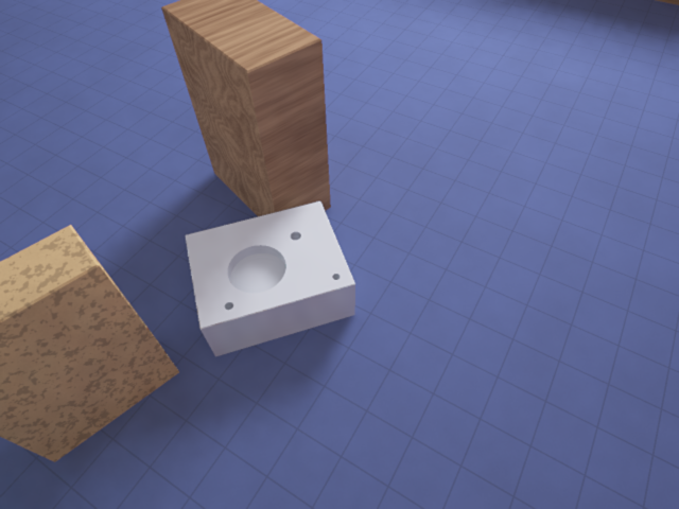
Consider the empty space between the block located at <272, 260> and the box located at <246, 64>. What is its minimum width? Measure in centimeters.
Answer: 0.6 cm
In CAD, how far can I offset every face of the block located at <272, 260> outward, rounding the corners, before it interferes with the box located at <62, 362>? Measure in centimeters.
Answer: 2.3 cm
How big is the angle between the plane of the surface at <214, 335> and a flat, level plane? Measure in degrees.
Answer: 90 degrees
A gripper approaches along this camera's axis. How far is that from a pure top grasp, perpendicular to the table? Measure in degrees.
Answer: 37 degrees
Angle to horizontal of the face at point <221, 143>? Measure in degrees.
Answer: 90 degrees
